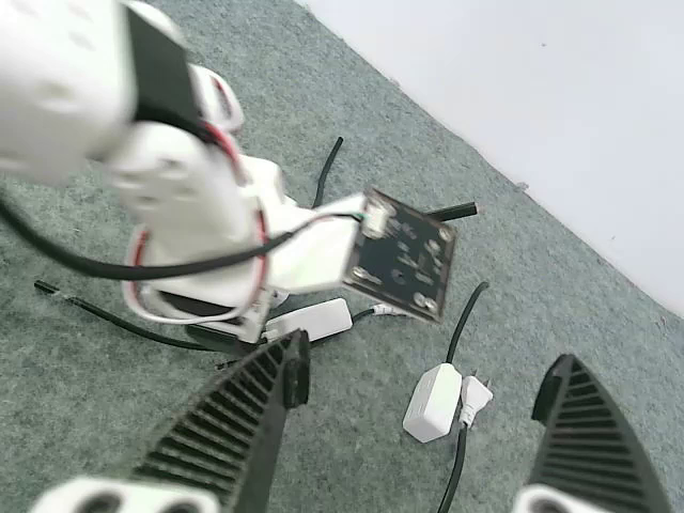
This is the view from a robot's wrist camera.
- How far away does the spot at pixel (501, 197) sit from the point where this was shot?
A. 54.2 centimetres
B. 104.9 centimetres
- A
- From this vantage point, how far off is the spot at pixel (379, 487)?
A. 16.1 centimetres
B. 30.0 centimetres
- B
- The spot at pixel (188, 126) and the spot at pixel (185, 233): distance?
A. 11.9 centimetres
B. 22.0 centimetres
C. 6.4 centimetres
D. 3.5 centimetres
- D
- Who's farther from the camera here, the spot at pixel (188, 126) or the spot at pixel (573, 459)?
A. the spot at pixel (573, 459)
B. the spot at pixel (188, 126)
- B
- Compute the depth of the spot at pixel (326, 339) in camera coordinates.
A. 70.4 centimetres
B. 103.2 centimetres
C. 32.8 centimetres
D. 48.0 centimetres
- C
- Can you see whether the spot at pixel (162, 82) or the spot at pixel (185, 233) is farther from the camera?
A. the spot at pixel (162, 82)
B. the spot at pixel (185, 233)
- B
